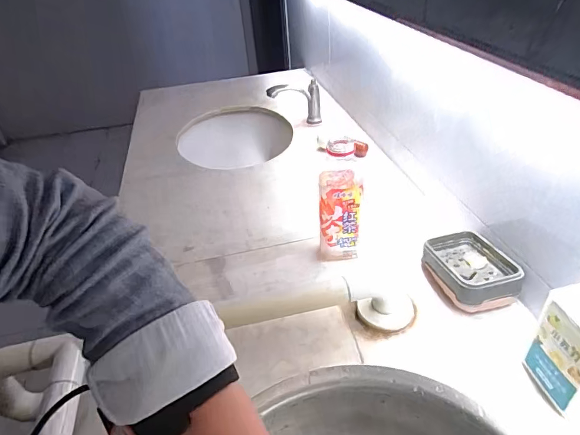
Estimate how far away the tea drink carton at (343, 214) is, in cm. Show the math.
Endpoints: (340, 170), (341, 259)
Actual size ≈ 13.9 cm
Apparent size = √((341 − 340)² + (259 − 170)²) = 89 px
Focal length ≈ 400 px
Depth = focal length × actual size / apparent size = 400 × 13.9 / 89 = 62.5 cm
